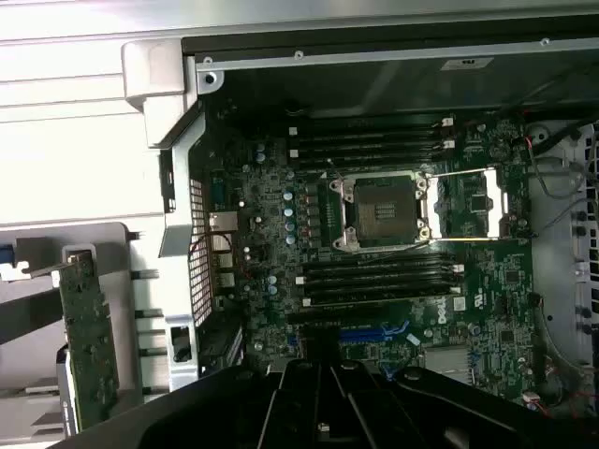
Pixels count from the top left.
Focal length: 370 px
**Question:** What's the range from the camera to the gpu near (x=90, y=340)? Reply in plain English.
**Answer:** That's 0.313 m.

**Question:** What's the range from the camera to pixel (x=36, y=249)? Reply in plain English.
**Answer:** That's 0.345 m.

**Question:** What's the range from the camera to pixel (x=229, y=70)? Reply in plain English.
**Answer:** That's 0.202 m.

